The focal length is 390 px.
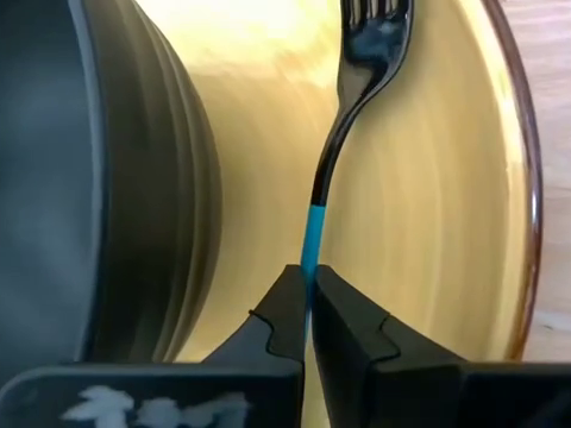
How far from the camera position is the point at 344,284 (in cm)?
9.0

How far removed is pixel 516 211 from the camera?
0.10 m

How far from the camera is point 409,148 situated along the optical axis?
0.404 feet

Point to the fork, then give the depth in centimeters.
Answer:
(345, 113), 11.9 centimeters

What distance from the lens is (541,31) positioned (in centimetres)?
10.1

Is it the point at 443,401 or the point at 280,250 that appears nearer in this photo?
the point at 443,401

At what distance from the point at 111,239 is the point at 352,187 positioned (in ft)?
0.27

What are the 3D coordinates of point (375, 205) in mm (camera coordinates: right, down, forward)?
(29, -3, 127)

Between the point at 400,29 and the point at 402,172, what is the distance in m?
0.04

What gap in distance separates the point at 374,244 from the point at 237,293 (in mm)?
56

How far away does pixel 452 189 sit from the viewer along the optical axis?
0.12 meters

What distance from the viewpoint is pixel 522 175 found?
0.10 meters

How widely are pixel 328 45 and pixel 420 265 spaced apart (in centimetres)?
7.7

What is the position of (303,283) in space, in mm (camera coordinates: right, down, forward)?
(4, 16, 91)

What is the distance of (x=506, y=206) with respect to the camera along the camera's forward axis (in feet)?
0.35

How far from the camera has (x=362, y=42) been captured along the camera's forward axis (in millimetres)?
114

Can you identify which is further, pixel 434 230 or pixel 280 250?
pixel 280 250

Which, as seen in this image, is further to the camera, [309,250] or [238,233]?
[238,233]
